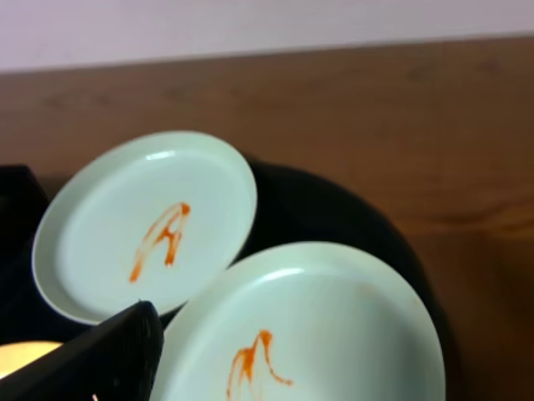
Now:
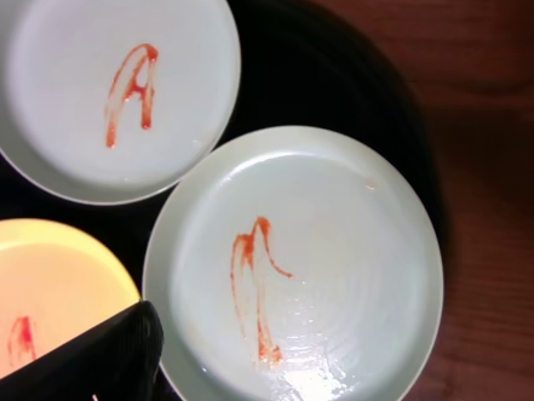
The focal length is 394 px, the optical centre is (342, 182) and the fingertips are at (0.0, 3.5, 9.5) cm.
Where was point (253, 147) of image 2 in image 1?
[261, 266]
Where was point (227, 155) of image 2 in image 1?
[235, 275]
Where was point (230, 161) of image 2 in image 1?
[238, 281]
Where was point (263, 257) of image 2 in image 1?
[262, 367]
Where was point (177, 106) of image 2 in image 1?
[199, 245]
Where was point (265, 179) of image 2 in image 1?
[270, 297]
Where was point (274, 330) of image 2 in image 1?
out of view
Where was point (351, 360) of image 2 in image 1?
out of view
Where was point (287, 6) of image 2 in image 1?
[294, 174]
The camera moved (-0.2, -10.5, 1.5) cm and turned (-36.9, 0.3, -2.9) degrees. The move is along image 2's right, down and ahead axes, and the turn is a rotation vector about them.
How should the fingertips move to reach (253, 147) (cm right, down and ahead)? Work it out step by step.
Match in image 1: (261, 266)
Lens distortion: small
With the camera's turn undone = (261, 266) rotated by (36.9, -0.3, 2.9) degrees = (255, -5)
Shift in y = -5 - 147 = -152 px
Pixels from centre = -5 - 182 = -187 px
Depth = (focal length × move down - pixels from centre × move ahead) / shift = (394 × (-10.5) - (-187) × 1.5) / (-152) = (-4137 - (-280.5)) / (-152) = -3856.5 / (-152) = 25.4 cm
Right of the camera = (x - centre x) × depth / focal length = (253 - 342) × 25.4 / 394 = -5.7 cm
Down from the camera = (y - centre y) × depth / focal length = (147 - 182) × 25.4 / 394 = -2.3 cm
From the fingertips = (right, down, depth) - fingertips = (-5.7, -2.3, 25.4) - (0.0, 3.5, 9.5) = (-5.7, -5.8, 15.9) cm
Would the fingertips close on that exact spot? no
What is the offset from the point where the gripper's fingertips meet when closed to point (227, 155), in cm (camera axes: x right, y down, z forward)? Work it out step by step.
Match in image 1: (235, 275)
Lens distortion: small
With the camera's turn undone = (235, 275) rotated by (36.9, -0.3, 2.9) degrees = (228, 3)
Shift in y = 3 - 155 = -152 px
Pixels from centre = 3 - 182 = -179 px
Depth = (focal length × move down - pixels from centre × move ahead) / shift = (394 × (-10.5) - (-179) × 1.5) / (-152) = (-4137 - (-268.5)) / (-152) = -3868.5 / (-152) = 25.5 cm
Right of the camera = (x - centre x) × depth / focal length = (227 - 342) × 25.5 / 394 = -7.4 cm
Down from the camera = (y - centre y) × depth / focal length = (155 - 182) × 25.5 / 394 = -1.7 cm
From the fingertips = (right, down, depth) - fingertips = (-7.4, -1.7, 25.5) - (0.0, 3.5, 9.5) = (-7.4, -5.2, 16.0) cm
Would the fingertips close on that exact spot? no
